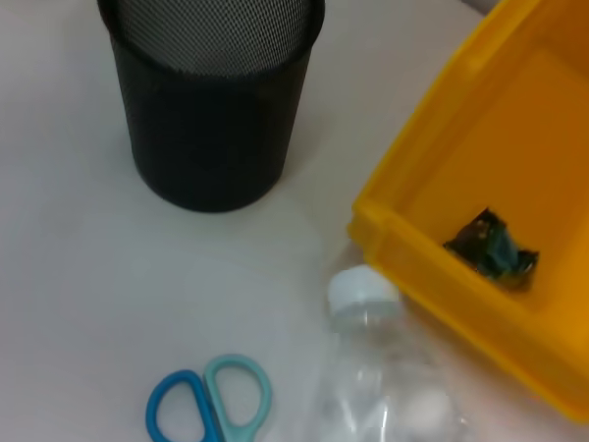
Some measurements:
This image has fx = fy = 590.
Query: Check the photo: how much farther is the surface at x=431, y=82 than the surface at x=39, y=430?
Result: 11.3 centimetres
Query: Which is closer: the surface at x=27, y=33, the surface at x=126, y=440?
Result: the surface at x=126, y=440
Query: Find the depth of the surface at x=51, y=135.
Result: 30.1 centimetres
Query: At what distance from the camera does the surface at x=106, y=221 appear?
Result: 28.5 centimetres
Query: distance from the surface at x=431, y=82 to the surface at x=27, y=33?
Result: 22.8 centimetres
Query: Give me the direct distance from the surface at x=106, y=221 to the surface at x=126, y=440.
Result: 10.0 centimetres
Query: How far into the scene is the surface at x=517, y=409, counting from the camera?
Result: 27.6 centimetres
